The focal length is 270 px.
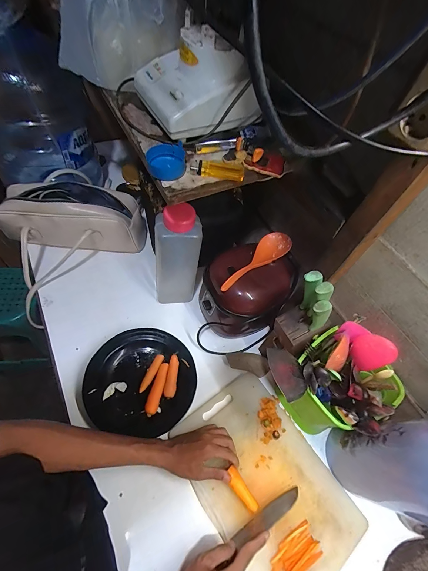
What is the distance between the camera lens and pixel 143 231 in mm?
795

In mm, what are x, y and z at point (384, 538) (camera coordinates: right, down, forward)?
(315, 469, 500)

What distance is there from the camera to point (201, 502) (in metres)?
0.495

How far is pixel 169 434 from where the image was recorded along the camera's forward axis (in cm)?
54.2

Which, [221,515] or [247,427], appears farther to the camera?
[247,427]

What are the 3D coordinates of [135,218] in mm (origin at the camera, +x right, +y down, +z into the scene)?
(-213, -182, 733)

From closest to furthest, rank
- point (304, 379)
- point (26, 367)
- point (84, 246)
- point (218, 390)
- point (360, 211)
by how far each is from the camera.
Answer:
point (360, 211) < point (304, 379) < point (218, 390) < point (84, 246) < point (26, 367)

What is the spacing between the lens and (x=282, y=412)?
598mm

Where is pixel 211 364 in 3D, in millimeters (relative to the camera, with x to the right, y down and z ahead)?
(-6, 185, 634)

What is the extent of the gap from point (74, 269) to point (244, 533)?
27.26 inches

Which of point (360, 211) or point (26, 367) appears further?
point (26, 367)

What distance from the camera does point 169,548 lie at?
461mm

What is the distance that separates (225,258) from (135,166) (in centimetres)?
47.2

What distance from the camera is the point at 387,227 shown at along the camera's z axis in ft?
1.406

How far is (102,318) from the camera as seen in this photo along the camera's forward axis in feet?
2.247

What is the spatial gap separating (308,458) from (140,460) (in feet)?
1.109

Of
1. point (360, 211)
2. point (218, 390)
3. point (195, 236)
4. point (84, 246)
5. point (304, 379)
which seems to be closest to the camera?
point (360, 211)

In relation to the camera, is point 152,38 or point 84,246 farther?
point 84,246

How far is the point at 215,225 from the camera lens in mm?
670

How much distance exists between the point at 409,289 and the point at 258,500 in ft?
1.504

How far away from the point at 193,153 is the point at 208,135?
0.038 meters

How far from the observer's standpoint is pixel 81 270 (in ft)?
2.442

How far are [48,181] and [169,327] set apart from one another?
0.495m
